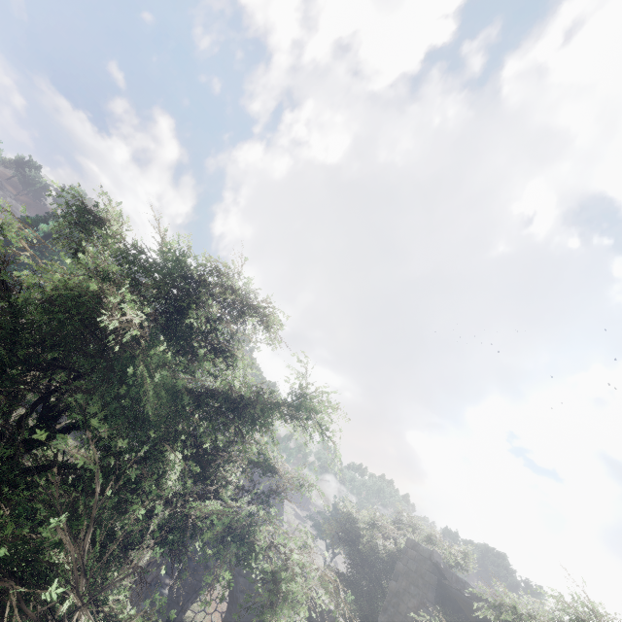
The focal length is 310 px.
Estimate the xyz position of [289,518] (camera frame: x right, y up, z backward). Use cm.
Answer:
(-374, -3549, -5319)

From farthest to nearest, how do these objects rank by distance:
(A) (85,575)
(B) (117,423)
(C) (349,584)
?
1. (C) (349,584)
2. (B) (117,423)
3. (A) (85,575)

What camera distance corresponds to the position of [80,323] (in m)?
3.18

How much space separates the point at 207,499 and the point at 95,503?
3.29 m

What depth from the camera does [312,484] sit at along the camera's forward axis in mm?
5293

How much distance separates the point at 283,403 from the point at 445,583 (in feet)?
49.0

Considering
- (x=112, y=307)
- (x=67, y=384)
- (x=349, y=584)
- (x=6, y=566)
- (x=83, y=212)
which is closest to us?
(x=6, y=566)

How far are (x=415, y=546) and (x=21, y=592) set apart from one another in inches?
716

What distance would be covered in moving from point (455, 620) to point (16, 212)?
10578cm

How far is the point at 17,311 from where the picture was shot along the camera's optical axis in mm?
4512

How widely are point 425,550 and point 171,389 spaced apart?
17.0 metres

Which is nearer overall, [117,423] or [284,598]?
[284,598]

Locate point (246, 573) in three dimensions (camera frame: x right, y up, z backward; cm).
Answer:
(-254, -1034, -1223)

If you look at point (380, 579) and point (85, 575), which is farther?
point (380, 579)

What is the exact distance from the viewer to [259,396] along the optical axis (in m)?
4.00

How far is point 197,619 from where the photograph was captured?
14703 millimetres

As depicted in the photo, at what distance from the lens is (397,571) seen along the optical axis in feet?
50.5

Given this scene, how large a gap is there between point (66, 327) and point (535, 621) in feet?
25.1

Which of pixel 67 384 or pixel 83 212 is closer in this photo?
pixel 67 384

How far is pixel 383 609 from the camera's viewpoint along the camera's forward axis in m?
14.7

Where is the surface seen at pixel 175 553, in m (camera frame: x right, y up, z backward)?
(-1.88, -3.36, -4.31)

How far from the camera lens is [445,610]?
1531cm

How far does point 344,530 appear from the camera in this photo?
19844mm
